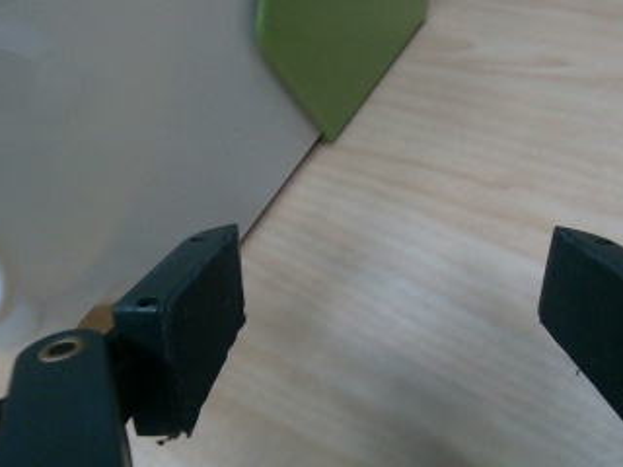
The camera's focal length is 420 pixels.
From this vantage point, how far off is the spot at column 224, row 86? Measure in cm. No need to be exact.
13 cm

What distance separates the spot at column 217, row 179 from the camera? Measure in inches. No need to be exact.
6 in

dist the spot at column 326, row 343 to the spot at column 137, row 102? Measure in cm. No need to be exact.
9 cm

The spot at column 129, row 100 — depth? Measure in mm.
103 mm

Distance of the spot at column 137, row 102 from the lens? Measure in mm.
105 mm

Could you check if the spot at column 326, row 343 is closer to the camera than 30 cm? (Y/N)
Y

